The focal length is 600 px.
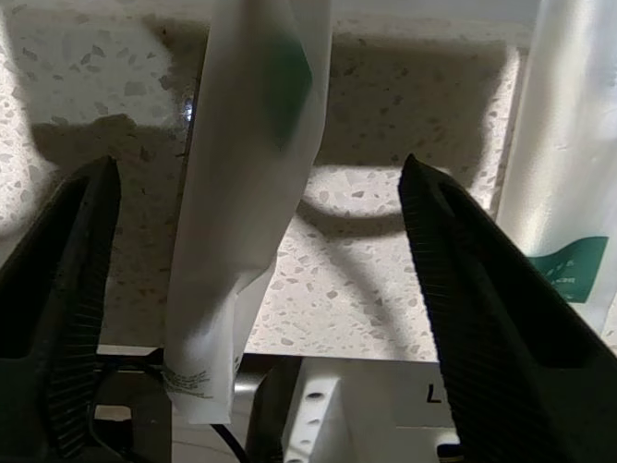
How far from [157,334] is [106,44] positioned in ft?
0.359

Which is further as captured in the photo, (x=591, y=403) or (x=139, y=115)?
(x=139, y=115)

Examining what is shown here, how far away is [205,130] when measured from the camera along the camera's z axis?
0.138m

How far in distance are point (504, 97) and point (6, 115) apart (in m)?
0.119

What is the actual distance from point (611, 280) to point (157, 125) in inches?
5.25

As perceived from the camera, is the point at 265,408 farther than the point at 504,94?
Yes

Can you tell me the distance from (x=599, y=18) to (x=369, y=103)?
4.8cm

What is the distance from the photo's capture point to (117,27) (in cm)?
12.4

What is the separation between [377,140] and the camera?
15.4 cm

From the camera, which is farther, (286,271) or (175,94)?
(286,271)

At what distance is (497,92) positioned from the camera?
0.149 metres

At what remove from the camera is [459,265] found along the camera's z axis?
0.110m

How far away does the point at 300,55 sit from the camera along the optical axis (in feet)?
0.382

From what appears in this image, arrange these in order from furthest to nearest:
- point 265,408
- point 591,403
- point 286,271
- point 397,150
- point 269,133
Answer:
point 265,408, point 286,271, point 397,150, point 269,133, point 591,403

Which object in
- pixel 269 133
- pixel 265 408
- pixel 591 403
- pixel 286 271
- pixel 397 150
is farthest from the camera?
pixel 265 408

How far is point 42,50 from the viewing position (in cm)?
12.5

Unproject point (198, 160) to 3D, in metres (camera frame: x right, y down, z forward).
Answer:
(-0.027, -0.017, 0.144)

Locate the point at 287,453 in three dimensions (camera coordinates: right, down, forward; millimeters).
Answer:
(-17, 157, 434)

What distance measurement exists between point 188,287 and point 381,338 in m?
0.077

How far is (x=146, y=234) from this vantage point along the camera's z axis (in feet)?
0.553

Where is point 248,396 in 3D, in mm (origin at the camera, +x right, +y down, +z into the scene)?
(-38, 98, 359)

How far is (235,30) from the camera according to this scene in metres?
0.121

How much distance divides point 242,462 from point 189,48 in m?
0.356
